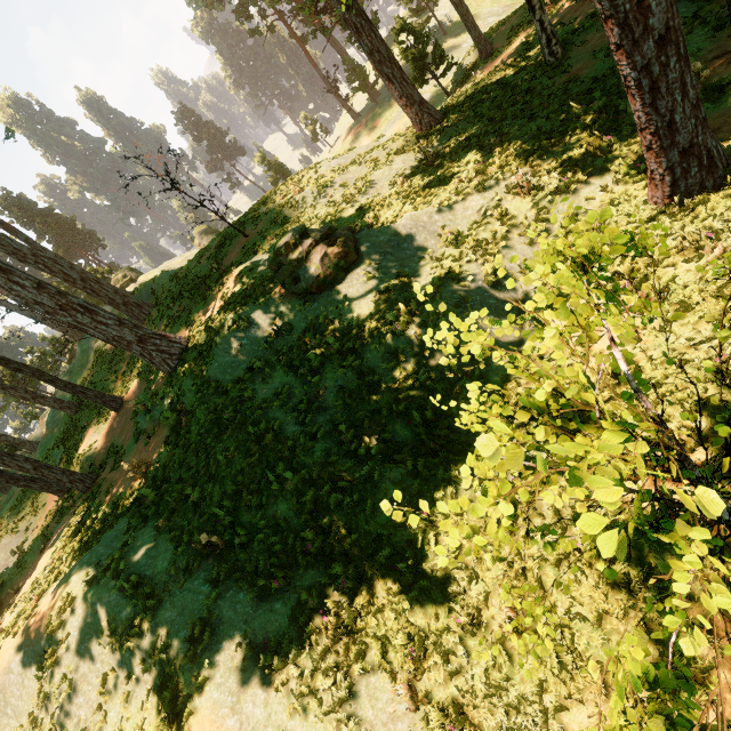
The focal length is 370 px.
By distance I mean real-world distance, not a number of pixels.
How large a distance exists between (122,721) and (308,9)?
41.6m

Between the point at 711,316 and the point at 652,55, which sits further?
the point at 652,55

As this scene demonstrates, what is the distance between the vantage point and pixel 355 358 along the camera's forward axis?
1041 cm

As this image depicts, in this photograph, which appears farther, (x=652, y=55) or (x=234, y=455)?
(x=234, y=455)

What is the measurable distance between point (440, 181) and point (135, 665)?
16.3 meters

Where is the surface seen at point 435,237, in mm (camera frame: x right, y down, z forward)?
(2209, -4040, 11492)

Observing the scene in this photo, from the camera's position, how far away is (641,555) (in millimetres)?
5215

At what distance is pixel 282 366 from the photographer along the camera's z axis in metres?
11.9

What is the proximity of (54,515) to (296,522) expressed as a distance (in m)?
19.8

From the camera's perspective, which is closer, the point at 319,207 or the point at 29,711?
the point at 29,711

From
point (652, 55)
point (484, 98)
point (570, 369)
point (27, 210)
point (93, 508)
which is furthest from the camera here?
point (27, 210)

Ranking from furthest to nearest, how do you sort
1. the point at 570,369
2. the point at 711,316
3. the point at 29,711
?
the point at 29,711, the point at 711,316, the point at 570,369

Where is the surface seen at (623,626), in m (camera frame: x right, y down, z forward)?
(3.47, 3.51, 4.92)

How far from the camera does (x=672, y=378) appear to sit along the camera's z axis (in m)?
6.34

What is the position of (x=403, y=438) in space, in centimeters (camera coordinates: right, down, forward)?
(90, 170, 855)

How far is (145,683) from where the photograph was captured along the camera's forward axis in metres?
8.05

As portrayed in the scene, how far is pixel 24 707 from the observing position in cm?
928

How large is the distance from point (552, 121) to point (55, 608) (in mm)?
20346

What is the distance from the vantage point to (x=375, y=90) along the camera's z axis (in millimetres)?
49844

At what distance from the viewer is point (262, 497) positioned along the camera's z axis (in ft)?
29.7

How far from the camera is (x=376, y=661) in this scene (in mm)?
6316

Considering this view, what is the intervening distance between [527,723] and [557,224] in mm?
10491

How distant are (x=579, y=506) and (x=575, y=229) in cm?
271
